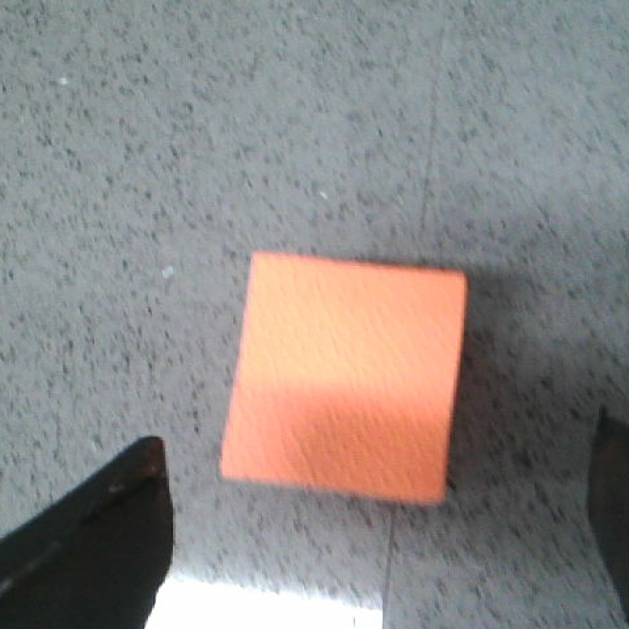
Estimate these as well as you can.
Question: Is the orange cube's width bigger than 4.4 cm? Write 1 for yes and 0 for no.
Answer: 1

